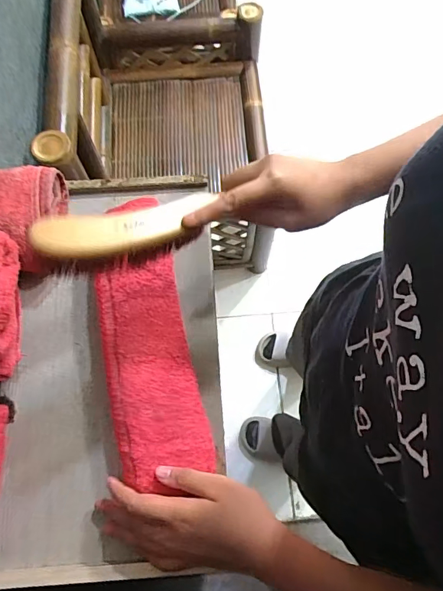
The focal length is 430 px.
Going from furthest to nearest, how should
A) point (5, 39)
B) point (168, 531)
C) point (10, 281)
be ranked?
1. point (5, 39)
2. point (10, 281)
3. point (168, 531)

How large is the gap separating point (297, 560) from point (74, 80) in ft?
2.922

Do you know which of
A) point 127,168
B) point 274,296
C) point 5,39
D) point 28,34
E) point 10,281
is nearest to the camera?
point 10,281

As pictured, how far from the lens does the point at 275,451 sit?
1220mm

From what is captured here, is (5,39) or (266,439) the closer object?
(5,39)

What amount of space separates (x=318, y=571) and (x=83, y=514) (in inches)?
8.34

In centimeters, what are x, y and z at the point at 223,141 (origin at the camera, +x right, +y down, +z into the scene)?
(0.6, -42.9, 120.7)

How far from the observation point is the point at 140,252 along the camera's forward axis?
13.82 inches

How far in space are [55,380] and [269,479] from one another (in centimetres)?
93.0

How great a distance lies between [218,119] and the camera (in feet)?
3.912

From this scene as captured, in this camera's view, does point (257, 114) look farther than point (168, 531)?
Yes

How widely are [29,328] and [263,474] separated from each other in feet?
3.093

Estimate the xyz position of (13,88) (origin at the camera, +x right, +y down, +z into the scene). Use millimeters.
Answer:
(-363, -361, 757)

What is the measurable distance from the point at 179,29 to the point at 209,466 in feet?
3.698

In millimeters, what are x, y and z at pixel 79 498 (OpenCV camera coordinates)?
(-132, 188, 402)

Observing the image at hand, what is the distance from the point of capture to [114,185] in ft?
1.593

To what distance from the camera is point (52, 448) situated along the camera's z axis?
41.5 cm

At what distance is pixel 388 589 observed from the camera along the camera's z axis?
0.311m

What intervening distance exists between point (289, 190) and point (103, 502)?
0.325 metres

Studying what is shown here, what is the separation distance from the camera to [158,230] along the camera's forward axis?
351mm

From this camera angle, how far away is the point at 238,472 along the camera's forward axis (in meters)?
1.198

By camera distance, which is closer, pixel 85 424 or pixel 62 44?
pixel 85 424

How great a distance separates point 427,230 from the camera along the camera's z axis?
20.8 cm
